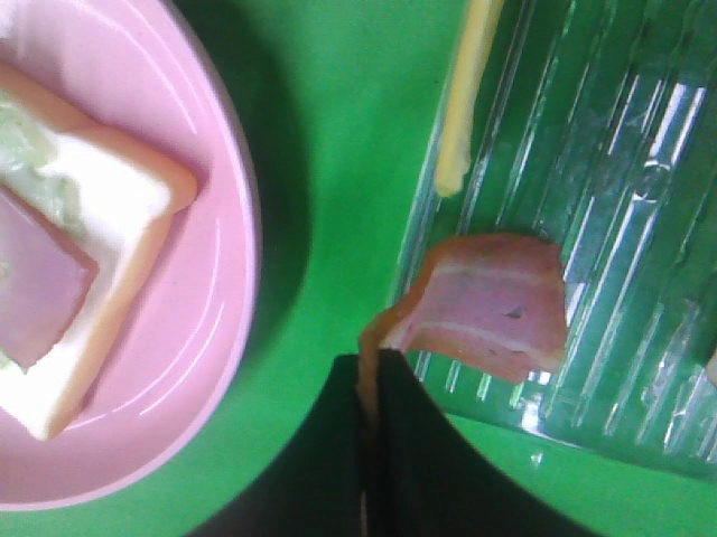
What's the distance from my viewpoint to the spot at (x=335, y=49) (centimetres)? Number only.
17.2

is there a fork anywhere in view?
no, there's no fork in view.

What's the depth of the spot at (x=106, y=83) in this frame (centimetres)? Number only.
18.0

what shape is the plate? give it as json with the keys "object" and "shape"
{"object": "plate", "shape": "round"}

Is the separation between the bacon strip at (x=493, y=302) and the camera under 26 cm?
yes

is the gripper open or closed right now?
pretty much closed

